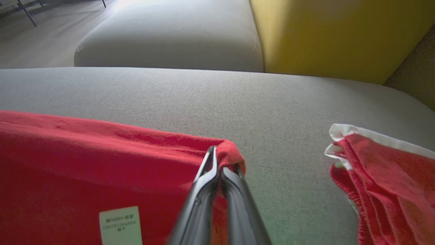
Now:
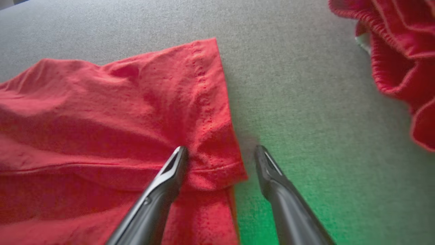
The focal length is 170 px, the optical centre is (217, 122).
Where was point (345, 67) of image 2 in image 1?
[338, 227]
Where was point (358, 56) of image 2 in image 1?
[348, 218]
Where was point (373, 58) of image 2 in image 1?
[358, 233]
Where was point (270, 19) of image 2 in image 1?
[282, 164]
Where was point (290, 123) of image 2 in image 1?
out of view
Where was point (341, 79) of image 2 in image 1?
[334, 239]
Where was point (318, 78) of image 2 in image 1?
[316, 233]
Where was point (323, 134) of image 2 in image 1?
out of view
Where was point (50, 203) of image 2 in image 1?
out of view
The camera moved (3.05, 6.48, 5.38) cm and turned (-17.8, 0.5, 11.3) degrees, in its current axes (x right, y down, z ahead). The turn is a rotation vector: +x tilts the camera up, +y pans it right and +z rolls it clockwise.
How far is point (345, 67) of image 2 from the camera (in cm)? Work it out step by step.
Same point in image 1: (338, 227)
Lens distortion: small
Without the rotation = (338, 227) rotated by (17.8, -0.5, -11.3) degrees = (335, 142)
Disparity in y = 142 - 67 = 75 px
Pixels from centre = 142 - 122 = 20 px
Depth = (focal length × move down - pixels from centre × move ahead) / disparity = (170 × 6.48 - 20 × 5.38) / 75 = (1101.6 - 107.6) / 75 = 994 / 75 = 13.3 cm
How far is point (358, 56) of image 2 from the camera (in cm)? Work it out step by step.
Same point in image 1: (348, 218)
Lens distortion: too large to triangulate
Estimated depth ≈ 12.7 cm
